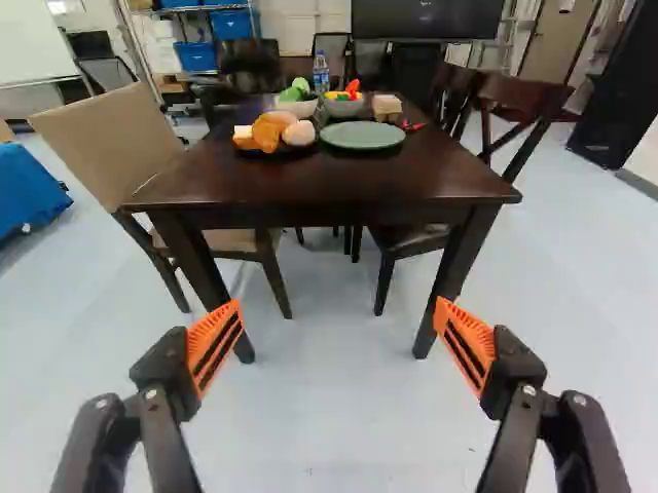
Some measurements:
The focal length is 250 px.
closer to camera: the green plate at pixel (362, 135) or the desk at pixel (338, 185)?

the desk

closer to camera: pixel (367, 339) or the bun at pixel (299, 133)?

the bun at pixel (299, 133)

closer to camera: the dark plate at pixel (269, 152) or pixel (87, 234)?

the dark plate at pixel (269, 152)

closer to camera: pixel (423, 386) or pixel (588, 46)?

pixel (423, 386)

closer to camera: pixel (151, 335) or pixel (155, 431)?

pixel (155, 431)

